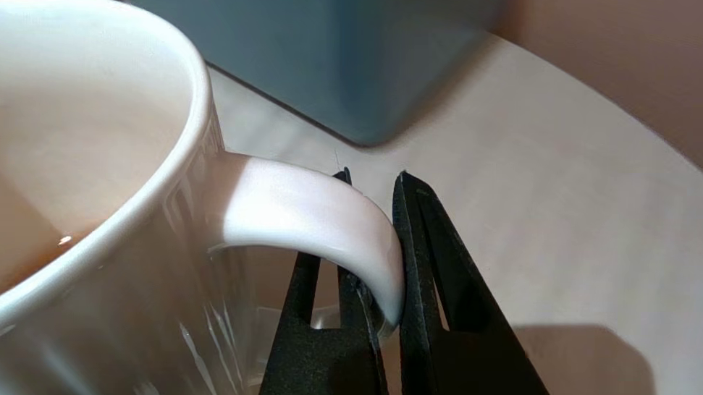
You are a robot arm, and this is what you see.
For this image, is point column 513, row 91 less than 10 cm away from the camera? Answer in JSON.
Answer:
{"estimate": false}
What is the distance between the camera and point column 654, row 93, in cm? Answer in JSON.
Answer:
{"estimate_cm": 22.5}
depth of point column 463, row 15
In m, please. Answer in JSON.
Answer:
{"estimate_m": 0.194}
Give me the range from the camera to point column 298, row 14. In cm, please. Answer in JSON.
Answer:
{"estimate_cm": 16.1}
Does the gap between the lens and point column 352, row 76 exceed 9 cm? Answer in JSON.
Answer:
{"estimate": true}
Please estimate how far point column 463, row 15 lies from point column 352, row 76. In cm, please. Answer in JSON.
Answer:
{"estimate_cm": 6.2}
